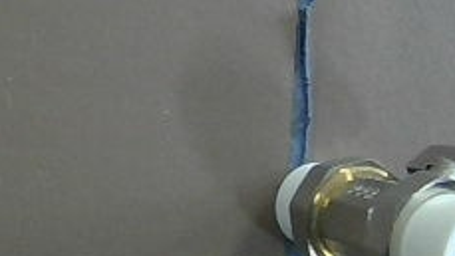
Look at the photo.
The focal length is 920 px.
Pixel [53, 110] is 0 centimetres above the table.
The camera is 31 centimetres above the table.
